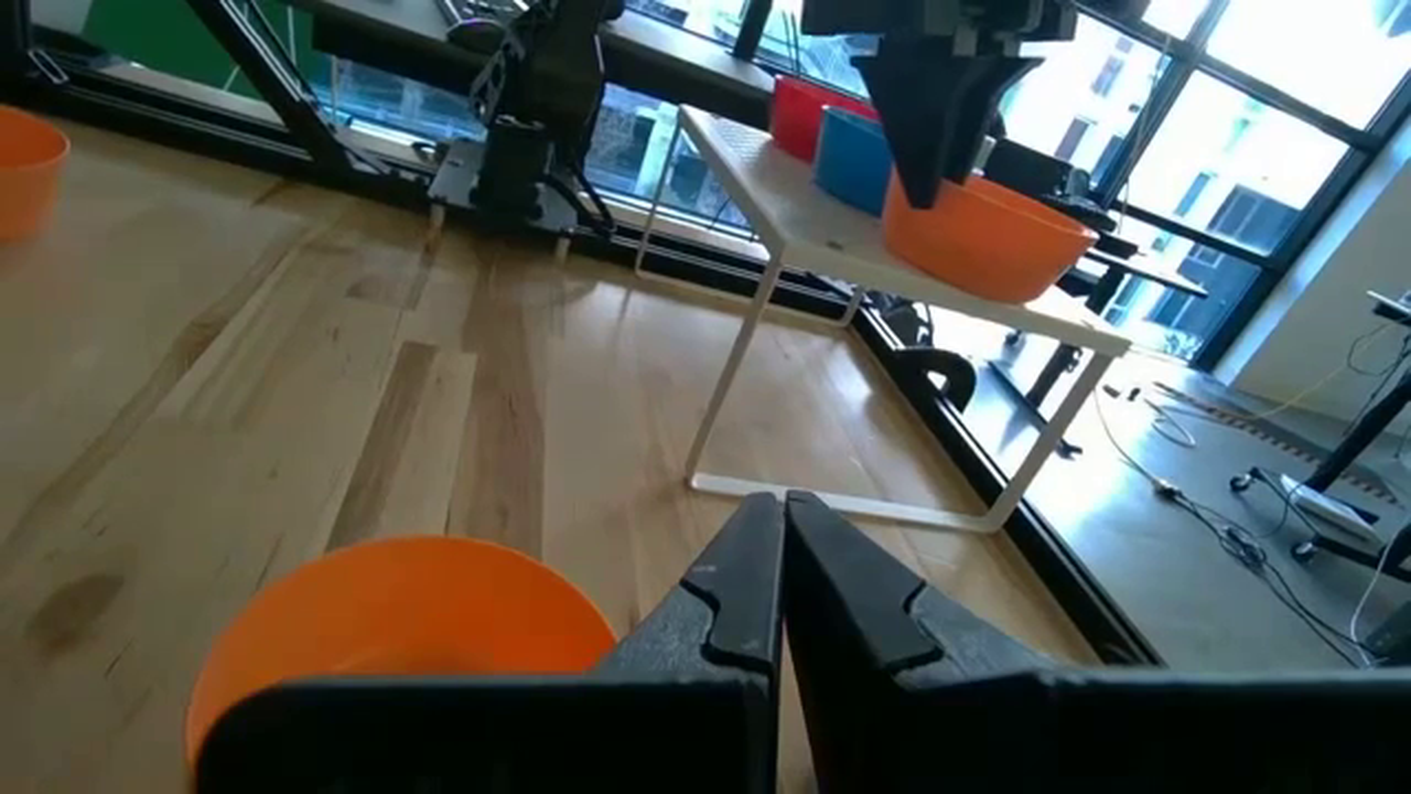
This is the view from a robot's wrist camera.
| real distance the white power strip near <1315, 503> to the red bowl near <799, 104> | 320.2 cm |
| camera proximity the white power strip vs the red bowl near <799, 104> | the red bowl |
